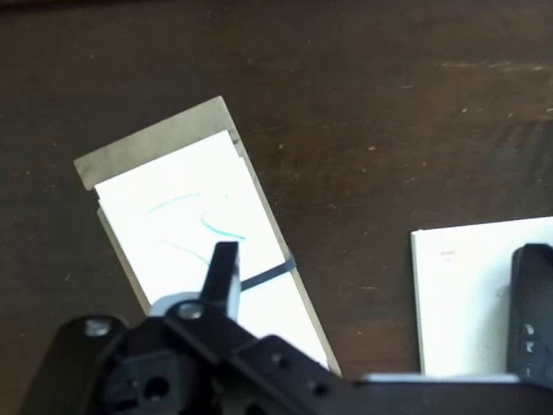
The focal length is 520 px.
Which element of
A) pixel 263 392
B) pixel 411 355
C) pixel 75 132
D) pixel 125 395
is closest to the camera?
pixel 263 392

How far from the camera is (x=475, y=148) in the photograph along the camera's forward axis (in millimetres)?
281

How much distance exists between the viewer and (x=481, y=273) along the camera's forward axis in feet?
0.933

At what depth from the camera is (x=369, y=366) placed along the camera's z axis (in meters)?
0.295

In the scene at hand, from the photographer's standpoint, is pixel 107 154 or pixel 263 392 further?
pixel 107 154

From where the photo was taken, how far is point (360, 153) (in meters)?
0.279

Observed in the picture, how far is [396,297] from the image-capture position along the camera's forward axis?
0.291 metres

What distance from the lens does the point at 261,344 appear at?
9.7 cm

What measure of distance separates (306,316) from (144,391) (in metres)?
0.182

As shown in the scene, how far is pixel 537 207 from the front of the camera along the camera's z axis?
0.287m

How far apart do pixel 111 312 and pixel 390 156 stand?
0.174 meters

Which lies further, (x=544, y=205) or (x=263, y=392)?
(x=544, y=205)

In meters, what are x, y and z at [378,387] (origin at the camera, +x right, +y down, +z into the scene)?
(0.018, 0.032, 0.092)

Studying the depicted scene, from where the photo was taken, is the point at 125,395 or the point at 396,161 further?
the point at 396,161

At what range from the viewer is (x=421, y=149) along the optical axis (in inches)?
11.04

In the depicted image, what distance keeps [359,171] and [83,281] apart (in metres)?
0.161

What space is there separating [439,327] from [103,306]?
0.609ft

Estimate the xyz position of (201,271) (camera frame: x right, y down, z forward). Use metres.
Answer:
(-0.041, 0.035, 0.282)

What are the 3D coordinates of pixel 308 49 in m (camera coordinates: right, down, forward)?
(0.017, -0.083, 0.271)

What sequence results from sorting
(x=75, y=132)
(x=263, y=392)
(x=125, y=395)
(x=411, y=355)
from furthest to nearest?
1. (x=411, y=355)
2. (x=75, y=132)
3. (x=125, y=395)
4. (x=263, y=392)

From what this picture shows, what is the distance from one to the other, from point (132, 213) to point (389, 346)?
0.161 meters

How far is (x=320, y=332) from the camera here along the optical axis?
11.45 inches

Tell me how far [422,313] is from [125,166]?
181 millimetres
